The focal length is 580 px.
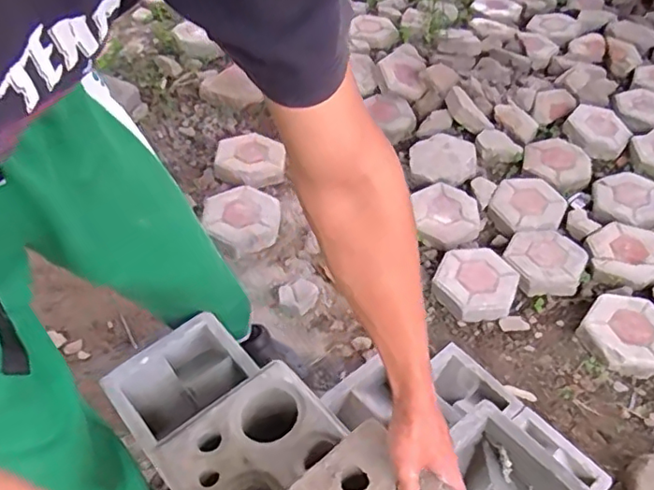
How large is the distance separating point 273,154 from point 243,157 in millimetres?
86

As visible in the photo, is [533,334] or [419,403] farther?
[533,334]

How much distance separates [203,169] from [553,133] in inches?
42.06

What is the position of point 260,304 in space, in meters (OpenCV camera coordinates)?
(-0.160, 0.144, 1.421)

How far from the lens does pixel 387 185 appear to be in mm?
403

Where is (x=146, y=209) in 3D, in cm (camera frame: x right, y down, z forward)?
(-22.3, -4.3, 73.5)

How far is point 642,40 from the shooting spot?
1.966m

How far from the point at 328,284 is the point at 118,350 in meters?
0.522

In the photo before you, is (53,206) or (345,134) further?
(53,206)

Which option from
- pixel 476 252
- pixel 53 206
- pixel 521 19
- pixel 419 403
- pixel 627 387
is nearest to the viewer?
pixel 419 403

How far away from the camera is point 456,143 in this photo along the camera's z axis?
66.89 inches

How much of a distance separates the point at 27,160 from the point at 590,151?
1.547 metres

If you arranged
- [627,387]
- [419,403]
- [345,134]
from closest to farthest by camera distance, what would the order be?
[345,134] → [419,403] → [627,387]

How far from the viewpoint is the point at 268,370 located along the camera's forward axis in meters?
0.779

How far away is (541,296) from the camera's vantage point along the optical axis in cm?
138.6

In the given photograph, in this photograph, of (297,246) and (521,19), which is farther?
(521,19)

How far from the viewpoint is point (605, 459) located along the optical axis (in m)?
1.108

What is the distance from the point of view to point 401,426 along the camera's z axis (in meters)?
0.534

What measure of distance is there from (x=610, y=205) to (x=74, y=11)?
5.072 feet

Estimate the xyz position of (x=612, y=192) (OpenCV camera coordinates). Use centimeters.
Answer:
(80.0, -14.8, 157.5)

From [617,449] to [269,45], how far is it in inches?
44.56

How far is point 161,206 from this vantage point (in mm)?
752

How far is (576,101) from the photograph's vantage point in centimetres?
178.1
